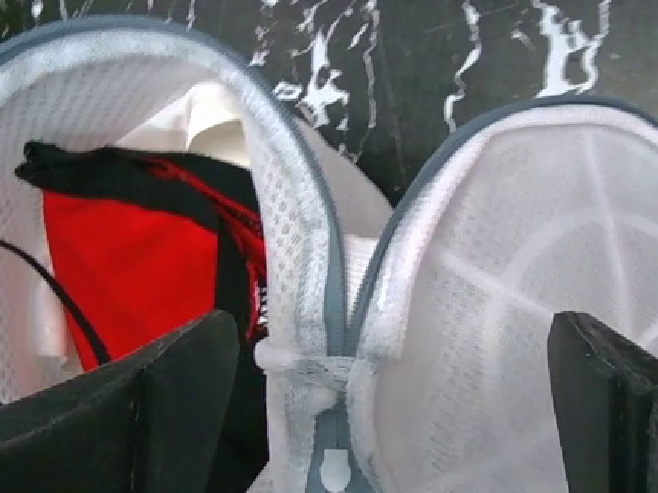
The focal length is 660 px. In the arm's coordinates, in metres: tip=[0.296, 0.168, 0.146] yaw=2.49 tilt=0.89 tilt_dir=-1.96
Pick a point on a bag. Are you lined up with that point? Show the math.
Bag: pixel (558, 215)
Where the gripper would land, going straight down: (404, 316)
Gap right in the picture ≈ 0.032 m
Gap up in the picture ≈ 0.024 m
Picture right, in the arm's axes = (cos(yaw), sin(yaw)) = (cos(2.49), sin(2.49)) = (-0.795, 0.606)
Picture up, in the arm's axes = (-sin(yaw), cos(yaw)) = (-0.606, -0.795)
Move = gap right * picture right + gap up * picture up = 0.032 * (-0.795, 0.606) + 0.024 * (-0.606, -0.795) = (-0.040, 0.000) m
New position = tip + move = (0.296, 0.168) + (-0.040, 0.000) = (0.256, 0.168) m
Distance to move = sqrt((-0.040)^2 + 0.000^2) = 0.040 m
Lined up (within 0.02 m)? 0.040 >= 0.02, so no
